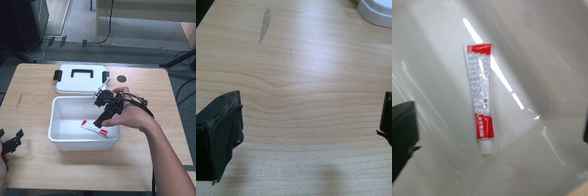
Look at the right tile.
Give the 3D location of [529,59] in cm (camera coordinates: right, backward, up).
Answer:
(5.0, -22.4, 4.9)

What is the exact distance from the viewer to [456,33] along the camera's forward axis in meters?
0.22

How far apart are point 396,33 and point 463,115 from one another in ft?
0.44

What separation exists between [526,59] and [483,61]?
0.176 ft

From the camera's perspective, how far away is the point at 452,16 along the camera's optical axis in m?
0.22

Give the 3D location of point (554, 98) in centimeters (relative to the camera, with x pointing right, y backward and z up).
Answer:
(8.0, -22.3, 0.0)

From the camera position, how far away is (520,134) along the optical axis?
0.22 m

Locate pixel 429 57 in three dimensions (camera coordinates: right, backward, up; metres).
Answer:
(-0.076, -0.220, 0.051)

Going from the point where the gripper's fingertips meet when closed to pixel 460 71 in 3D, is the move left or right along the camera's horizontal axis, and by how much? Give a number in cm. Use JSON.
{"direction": "left", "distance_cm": 4.3}

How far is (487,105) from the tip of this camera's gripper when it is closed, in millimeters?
104

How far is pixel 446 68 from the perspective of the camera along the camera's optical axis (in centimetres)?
22.1

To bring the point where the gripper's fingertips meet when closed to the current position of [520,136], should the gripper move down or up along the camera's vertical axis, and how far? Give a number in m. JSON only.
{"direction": "down", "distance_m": 0.041}

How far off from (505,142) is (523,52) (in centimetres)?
11.4

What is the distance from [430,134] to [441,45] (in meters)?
0.11

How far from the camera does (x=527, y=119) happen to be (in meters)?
0.22

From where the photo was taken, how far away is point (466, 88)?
0.22m

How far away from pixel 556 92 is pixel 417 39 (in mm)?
185

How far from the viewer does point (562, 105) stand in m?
0.22

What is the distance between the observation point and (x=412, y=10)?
0.727ft

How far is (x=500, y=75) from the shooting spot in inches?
8.75

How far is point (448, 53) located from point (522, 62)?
0.09 metres

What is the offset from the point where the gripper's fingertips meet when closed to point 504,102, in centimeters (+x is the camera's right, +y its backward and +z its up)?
(1.1, -10.8, 0.1)
